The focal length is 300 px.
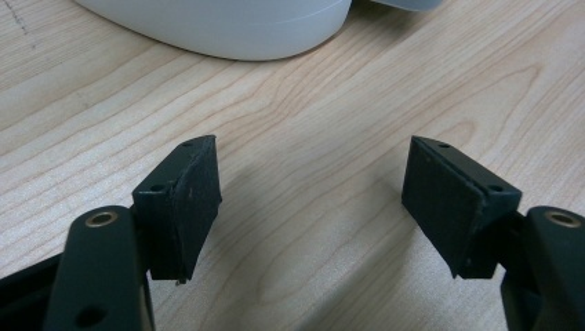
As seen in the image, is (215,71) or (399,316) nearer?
(399,316)

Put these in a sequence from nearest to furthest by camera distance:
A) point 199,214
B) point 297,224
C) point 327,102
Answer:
point 199,214 < point 297,224 < point 327,102

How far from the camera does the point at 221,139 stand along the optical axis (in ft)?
0.375

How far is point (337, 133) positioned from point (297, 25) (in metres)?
0.044

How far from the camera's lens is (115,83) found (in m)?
0.125

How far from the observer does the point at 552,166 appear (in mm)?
112

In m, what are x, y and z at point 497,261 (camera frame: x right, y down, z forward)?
(0.046, 0.022, 0.067)

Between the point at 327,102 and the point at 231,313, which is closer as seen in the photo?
the point at 231,313

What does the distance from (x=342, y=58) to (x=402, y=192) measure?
66 mm

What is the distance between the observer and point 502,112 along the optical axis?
122 mm

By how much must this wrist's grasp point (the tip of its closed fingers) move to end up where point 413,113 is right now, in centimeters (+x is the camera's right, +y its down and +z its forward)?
(3.9, -2.3, 1.0)

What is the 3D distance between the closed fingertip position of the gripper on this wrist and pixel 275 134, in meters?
0.022

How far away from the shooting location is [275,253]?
97mm

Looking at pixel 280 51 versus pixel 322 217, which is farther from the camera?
pixel 280 51

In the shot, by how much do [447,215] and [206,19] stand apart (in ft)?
0.346

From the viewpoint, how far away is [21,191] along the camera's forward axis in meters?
0.104

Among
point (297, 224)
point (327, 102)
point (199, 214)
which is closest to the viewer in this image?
point (199, 214)

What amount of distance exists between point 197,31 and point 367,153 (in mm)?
82

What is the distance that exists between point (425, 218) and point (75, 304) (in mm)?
80

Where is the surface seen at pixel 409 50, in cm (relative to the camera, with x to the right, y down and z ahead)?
(5.3, -5.3, 13.6)

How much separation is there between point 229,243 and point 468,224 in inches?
2.70

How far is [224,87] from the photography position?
125 mm

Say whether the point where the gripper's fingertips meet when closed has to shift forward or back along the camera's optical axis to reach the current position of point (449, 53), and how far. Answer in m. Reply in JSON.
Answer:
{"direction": "forward", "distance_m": 0.025}

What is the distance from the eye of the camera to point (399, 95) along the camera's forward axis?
0.125 metres

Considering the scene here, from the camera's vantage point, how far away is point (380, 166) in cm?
11.1

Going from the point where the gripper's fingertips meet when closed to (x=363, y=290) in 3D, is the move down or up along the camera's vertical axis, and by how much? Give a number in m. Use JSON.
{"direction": "down", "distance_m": 0.037}

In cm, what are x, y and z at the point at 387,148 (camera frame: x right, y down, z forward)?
(3.6, -0.7, 11.4)
